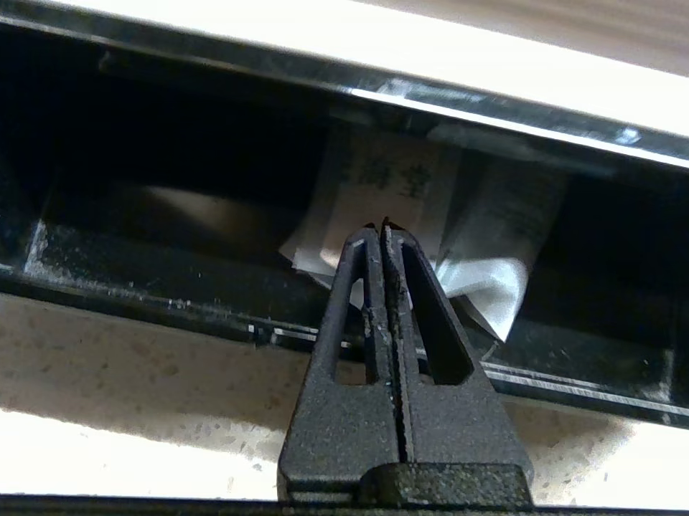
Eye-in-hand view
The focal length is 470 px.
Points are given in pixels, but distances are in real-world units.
Euclidean the point at (x=438, y=33)–the point at (x=637, y=97)	4 centimeters
Euclidean the point at (x=273, y=226)–the point at (x=532, y=97)	9 centimeters
Euclidean the point at (x=30, y=25)–the point at (x=505, y=99)	9 centimeters
measured depth of the point at (x=637, y=97)	10 centimeters
the point at (x=532, y=97) range from camera	9 centimeters
larger camera distance the point at (x=29, y=196) or the point at (x=30, y=25)	the point at (x=29, y=196)
the point at (x=273, y=226) farther than the point at (x=438, y=33) by	6 centimeters
